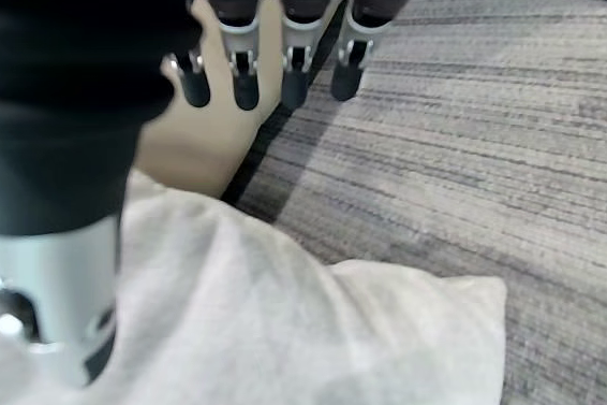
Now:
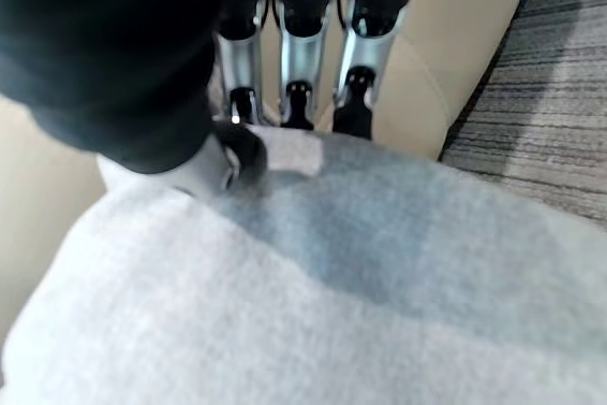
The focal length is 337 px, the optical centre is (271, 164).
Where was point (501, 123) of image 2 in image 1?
[313, 120]
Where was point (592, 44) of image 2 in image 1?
[387, 59]
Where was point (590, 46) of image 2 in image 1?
[385, 60]
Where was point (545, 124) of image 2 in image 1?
[341, 124]
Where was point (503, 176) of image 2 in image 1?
[304, 168]
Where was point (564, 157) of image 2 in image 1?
[346, 154]
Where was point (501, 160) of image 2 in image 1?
[306, 154]
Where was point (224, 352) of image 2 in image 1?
out of view
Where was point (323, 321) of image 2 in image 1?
out of view
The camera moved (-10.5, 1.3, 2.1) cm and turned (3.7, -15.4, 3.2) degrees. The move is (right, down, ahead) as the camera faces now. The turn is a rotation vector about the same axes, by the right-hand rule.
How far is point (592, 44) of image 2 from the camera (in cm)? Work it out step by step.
In image 1: (387, 59)
Lens distortion: small
With the camera's turn undone = (387, 59) rotated by (-3.7, 15.4, -3.2) degrees = (491, 60)
Parallax in x = 491 − 592 = -101 px
Pixels from centre = 491 − 271 = 220 px
Depth = (focal length × move right − pixels from centre × move ahead) ÷ parallax = (337 × (-10.5) − 220 × 2.1) ÷ (-101) = (-3538.5 − 462) ÷ (-101) = -4000.5 ÷ (-101) = 39.6 cm
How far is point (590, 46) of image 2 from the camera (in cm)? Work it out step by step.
In image 1: (385, 60)
Lens distortion: small
With the camera's turn undone = (385, 60) rotated by (-3.7, 15.4, -3.2) degrees = (489, 61)
Parallax in x = 489 − 590 = -101 px
Pixels from centre = 489 − 271 = 218 px
Depth = (focal length × move right − pixels from centre × move ahead) ÷ parallax = (337 × (-10.5) − 218 × 2.1) ÷ (-101) = (-3538.5 − 457.8) ÷ (-101) = -3996.3 ÷ (-101) = 39.6 cm
